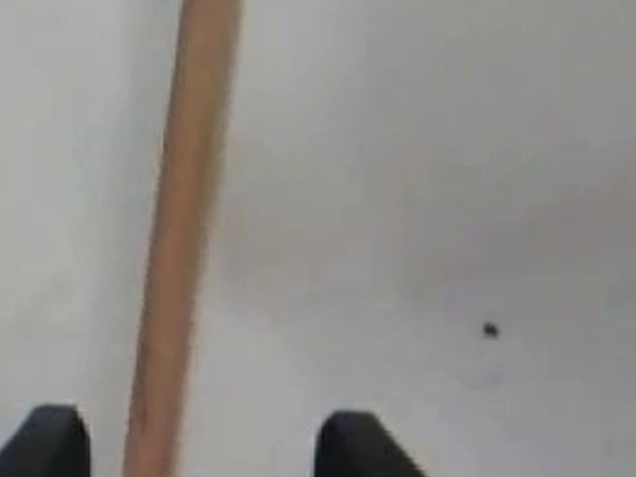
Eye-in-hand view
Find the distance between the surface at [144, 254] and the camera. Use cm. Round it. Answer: 17
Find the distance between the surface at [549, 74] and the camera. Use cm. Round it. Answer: 15
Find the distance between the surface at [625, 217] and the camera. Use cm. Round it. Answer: 15
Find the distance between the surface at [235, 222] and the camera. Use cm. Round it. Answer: 16
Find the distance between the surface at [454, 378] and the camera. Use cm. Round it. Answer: 16
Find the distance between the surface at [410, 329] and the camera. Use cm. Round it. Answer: 16
